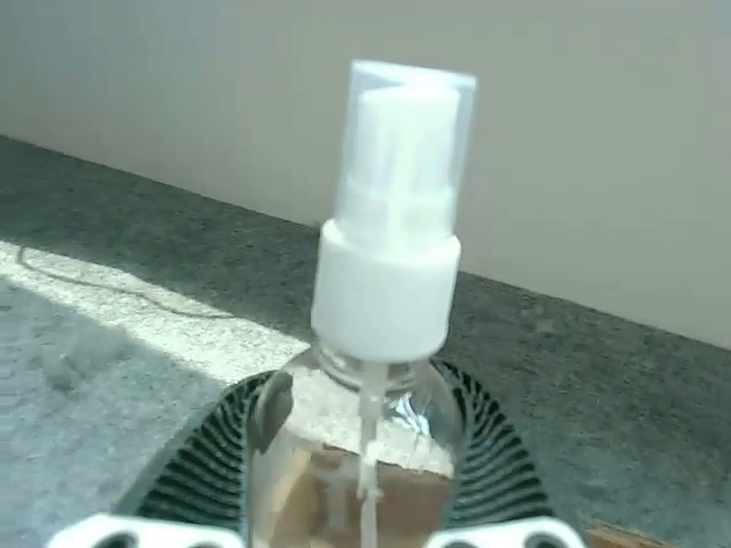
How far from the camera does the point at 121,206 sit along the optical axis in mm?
366

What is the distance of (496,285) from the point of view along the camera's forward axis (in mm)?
317

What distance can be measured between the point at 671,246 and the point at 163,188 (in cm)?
34.2

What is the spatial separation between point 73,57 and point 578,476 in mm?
424

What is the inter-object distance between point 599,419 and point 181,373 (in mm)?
195

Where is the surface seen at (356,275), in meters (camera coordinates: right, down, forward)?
(-0.004, 0.000, 0.088)

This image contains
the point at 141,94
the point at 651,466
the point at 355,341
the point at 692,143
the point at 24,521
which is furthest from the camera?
the point at 141,94

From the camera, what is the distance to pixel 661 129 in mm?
244

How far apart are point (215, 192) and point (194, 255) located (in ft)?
0.262

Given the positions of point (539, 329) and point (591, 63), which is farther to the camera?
point (539, 329)

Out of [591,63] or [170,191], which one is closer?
[591,63]

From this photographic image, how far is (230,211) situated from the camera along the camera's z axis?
370 millimetres

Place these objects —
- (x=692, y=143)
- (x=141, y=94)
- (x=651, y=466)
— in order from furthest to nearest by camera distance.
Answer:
(x=141, y=94)
(x=692, y=143)
(x=651, y=466)

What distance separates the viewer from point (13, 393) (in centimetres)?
22.8

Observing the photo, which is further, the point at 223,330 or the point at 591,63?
the point at 223,330

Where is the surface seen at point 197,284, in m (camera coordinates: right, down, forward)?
(-0.105, 0.006, 0.299)

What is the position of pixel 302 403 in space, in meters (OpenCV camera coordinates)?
(-0.015, 0.025, 0.098)

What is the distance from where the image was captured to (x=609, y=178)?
10.43 inches

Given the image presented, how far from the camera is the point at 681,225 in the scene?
10.31 inches

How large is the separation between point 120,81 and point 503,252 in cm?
29.6

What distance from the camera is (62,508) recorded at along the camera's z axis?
0.187 meters

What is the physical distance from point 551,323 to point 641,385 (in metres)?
0.055

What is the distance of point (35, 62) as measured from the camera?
39.8cm
